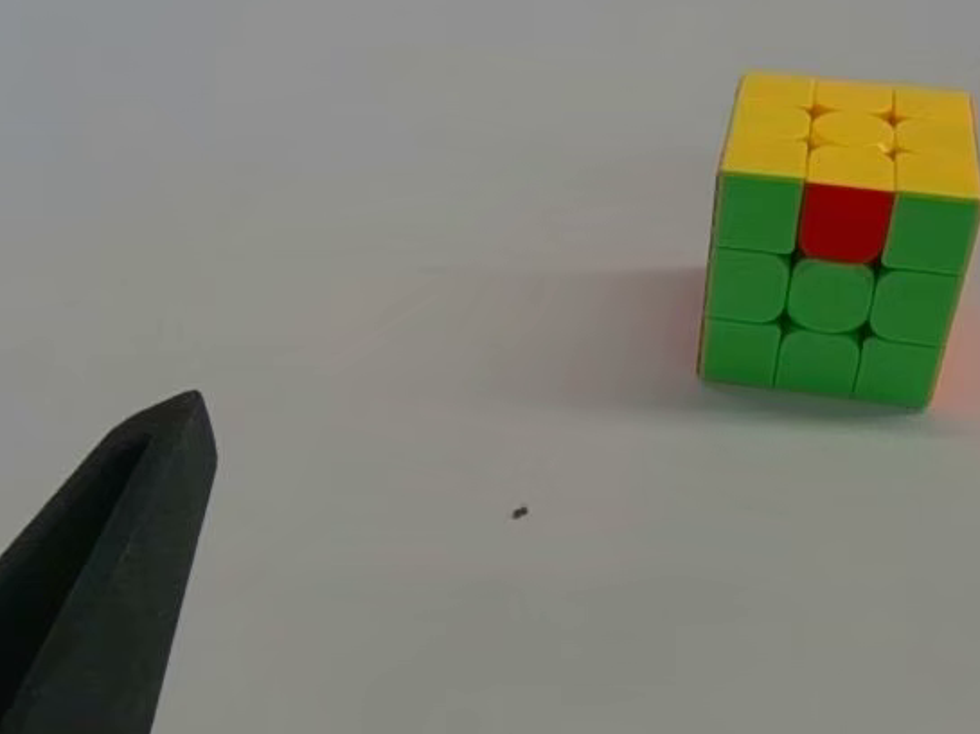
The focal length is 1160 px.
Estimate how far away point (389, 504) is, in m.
0.253
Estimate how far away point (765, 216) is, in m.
0.251
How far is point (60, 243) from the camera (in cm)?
33.3
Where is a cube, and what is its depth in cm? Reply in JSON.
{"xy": [853, 179], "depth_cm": 24.5}
